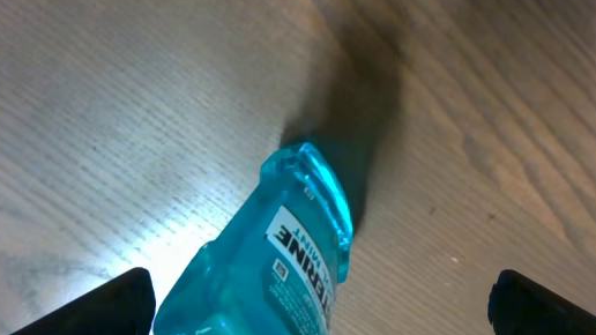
What depth would a depth sensor at the camera report for point (x=162, y=92)?
20.9 cm

Point (x=183, y=187): more than 30 cm from the lens or not? Write 1 for yes and 0 for no.
0

Is point (x=432, y=252) nearer the camera than point (x=172, y=0) is? Write 1 for yes and 0 for no.
0

Work out how far point (x=134, y=259) is from the camera's viewpoint.
23.7 cm

Along the viewing direction, how far away is point (x=421, y=123)?
21.2 cm

